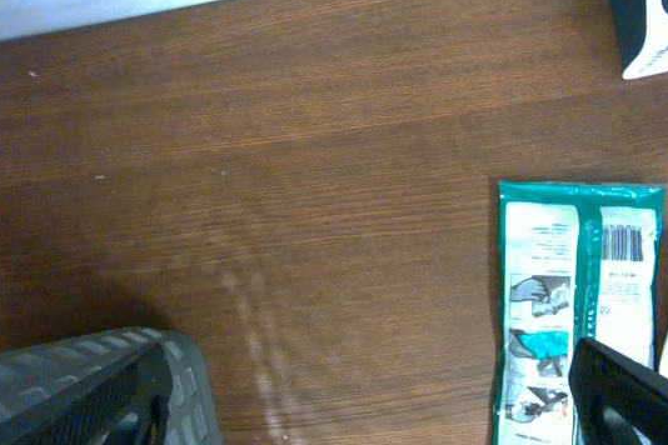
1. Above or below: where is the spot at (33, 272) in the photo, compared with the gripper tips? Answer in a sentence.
In the photo, the spot at (33, 272) is above the gripper tips.
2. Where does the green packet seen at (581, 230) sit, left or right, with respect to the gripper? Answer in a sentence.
Relative to my fingers, the green packet is on my right.
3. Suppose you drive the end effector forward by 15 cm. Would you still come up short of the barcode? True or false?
true
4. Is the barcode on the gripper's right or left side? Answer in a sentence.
Relative to the end effector, the barcode falls on the right.
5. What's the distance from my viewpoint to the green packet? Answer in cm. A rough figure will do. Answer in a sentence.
The camera is separated from the green packet by 35 cm.
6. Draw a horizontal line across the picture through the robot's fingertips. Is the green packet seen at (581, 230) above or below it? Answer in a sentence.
In the picture, the green packet seen at (581, 230) is above the robot's fingertips.
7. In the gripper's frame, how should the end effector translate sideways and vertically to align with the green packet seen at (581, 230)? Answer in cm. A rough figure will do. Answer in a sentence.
The in-plane displacement from the gripper axis to the green packet seen at (581, 230) amounts to 18 cm to the right and 9 cm down.
